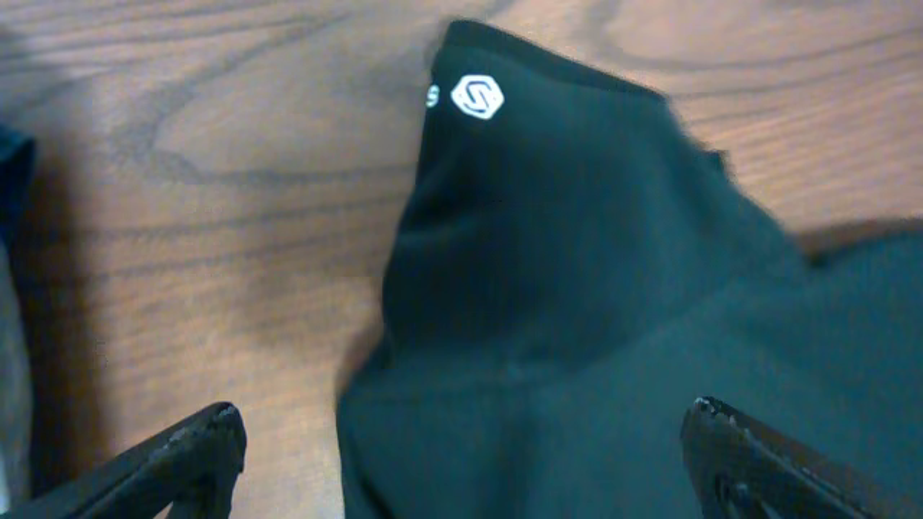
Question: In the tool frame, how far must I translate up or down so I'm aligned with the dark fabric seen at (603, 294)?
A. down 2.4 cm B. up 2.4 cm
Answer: A.

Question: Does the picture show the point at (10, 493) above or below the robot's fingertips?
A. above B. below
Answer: B.

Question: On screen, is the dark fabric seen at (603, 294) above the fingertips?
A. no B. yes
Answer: B.

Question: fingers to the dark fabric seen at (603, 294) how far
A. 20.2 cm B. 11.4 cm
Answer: B.

